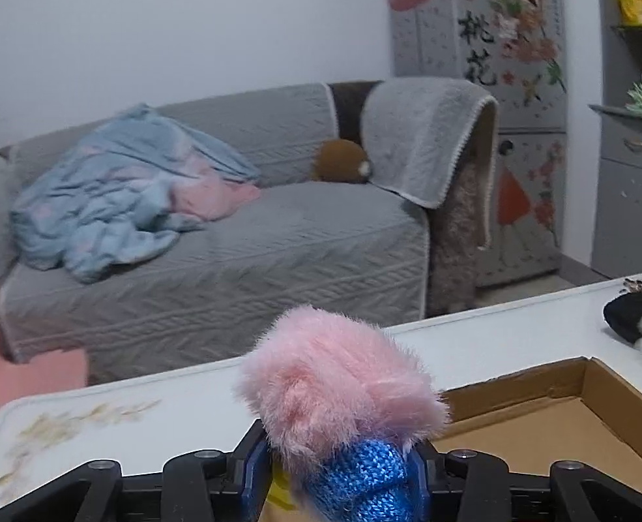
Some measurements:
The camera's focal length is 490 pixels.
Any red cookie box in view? No
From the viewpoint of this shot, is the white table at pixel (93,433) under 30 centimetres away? No
